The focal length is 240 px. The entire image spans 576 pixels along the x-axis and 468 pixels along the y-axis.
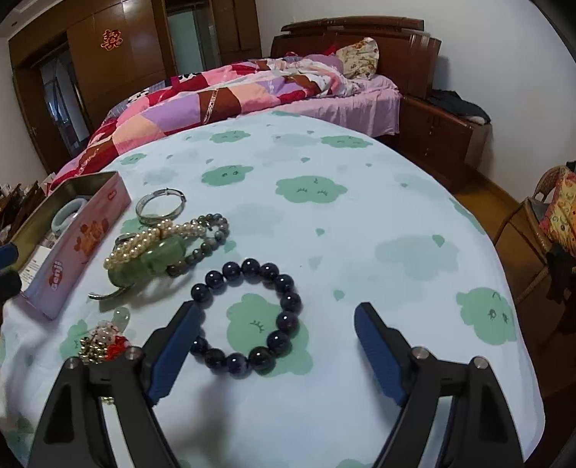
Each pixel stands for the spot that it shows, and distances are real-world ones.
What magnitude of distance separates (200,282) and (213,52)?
3554 millimetres

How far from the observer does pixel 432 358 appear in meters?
0.063

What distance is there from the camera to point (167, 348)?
7.2 centimetres

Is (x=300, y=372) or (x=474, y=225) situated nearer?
(x=300, y=372)

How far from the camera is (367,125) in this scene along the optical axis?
119.2 cm

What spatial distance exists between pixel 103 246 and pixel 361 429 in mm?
285

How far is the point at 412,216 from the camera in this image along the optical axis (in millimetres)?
187

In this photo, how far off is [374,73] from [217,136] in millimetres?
1493

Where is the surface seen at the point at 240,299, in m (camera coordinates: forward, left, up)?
(0.152, 0.032, -0.045)

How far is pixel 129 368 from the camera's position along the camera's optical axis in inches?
2.20

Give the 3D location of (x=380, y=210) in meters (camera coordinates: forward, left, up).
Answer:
(0.198, -0.083, 0.021)

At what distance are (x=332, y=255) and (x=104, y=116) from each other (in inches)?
138.47

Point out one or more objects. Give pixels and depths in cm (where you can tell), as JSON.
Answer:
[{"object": "bright cushion", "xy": [565, 211]}, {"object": "dark blue bead bracelet", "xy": [290, 299]}, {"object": "cloud-print tablecloth", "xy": [358, 219], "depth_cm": 19.4}, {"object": "wooden nightstand", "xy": [442, 131], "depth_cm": 104.8}, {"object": "silver bangle", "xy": [160, 206]}]

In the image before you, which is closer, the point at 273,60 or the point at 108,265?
the point at 108,265

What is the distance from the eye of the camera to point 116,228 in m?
0.222

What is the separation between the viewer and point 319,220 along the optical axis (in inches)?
7.88

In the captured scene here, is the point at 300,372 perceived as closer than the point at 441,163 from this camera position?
Yes

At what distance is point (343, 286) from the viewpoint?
150mm
